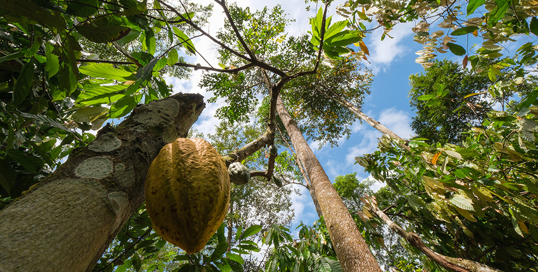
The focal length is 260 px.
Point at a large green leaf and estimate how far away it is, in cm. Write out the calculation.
Pixel: (106, 72)
Opposite edges: (78, 67), (133, 76)
Apparent size = sqrt((133 - 78)^2 + (76 - 67)^2) = 56 px
Real size: about 25.0 cm
Distance from the camera = focal length * real size / apparent size = 260 * 25.0 / 56 = 116.1 cm
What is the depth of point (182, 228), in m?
1.030
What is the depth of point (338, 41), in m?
1.468
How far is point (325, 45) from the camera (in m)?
1.505
